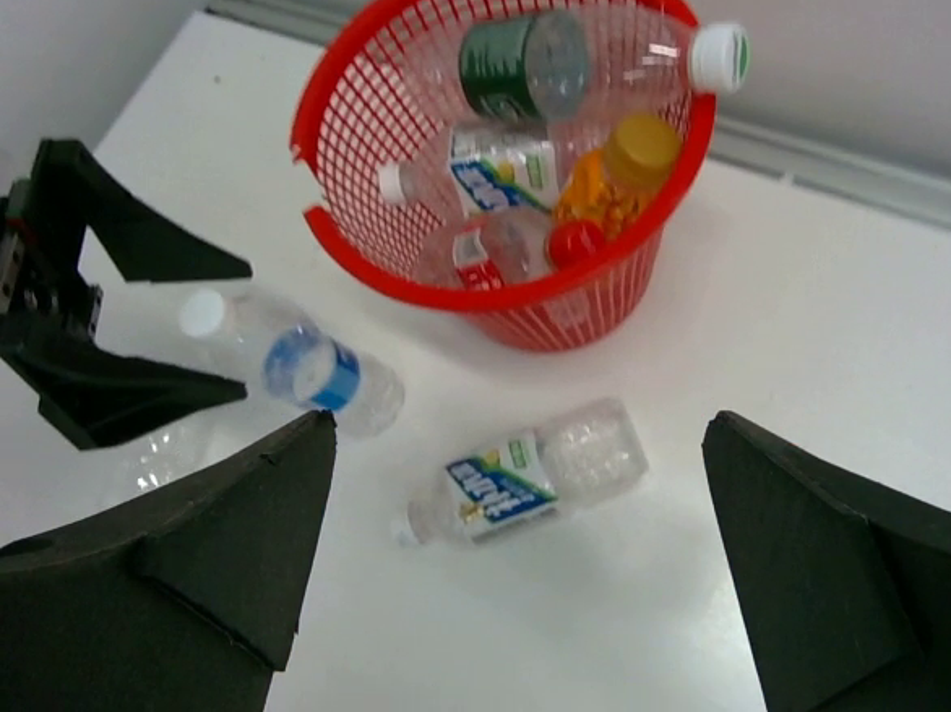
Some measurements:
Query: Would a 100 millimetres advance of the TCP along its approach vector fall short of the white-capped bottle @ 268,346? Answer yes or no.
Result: yes
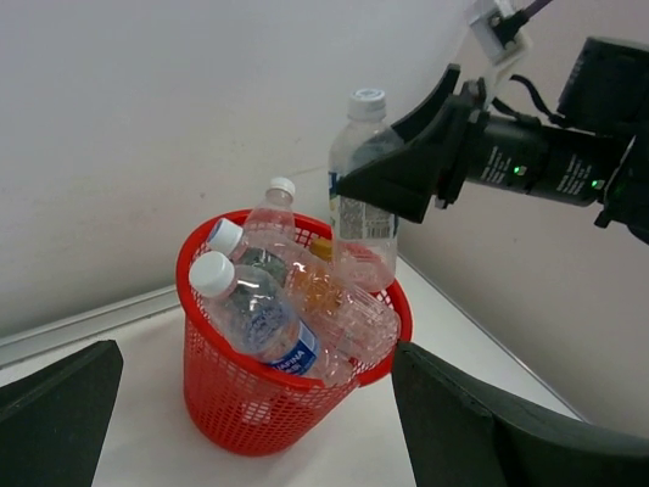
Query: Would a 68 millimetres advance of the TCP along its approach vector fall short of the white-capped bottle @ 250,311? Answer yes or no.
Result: yes
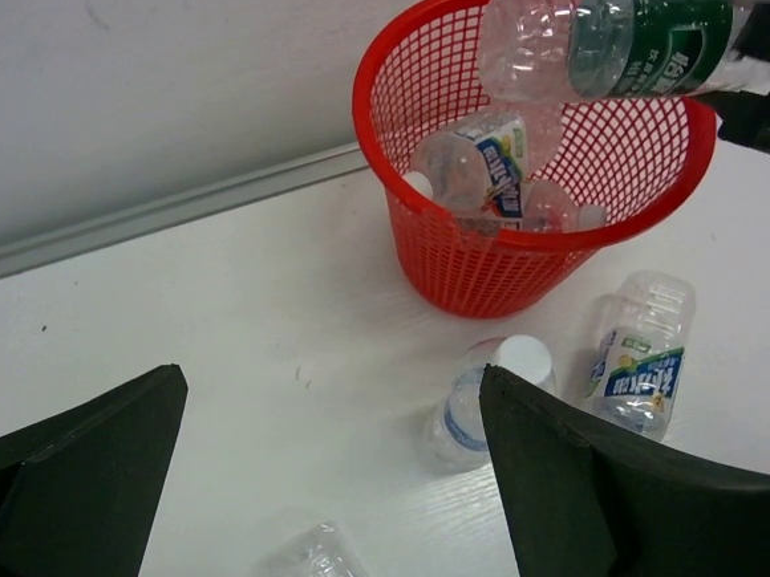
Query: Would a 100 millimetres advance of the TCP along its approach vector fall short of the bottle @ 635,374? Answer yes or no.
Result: yes
